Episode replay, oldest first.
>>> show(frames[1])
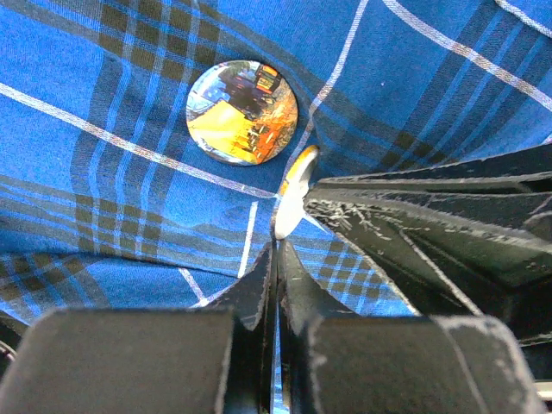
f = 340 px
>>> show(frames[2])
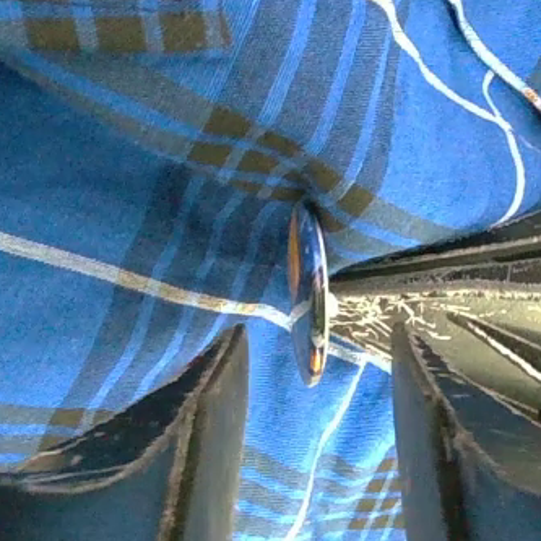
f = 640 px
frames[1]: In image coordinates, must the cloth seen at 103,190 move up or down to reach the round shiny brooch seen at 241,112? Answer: up
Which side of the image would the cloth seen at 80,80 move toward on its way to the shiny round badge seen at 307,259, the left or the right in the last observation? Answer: right
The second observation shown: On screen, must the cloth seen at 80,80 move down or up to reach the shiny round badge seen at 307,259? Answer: down
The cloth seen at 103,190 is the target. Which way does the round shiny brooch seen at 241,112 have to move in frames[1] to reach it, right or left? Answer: left
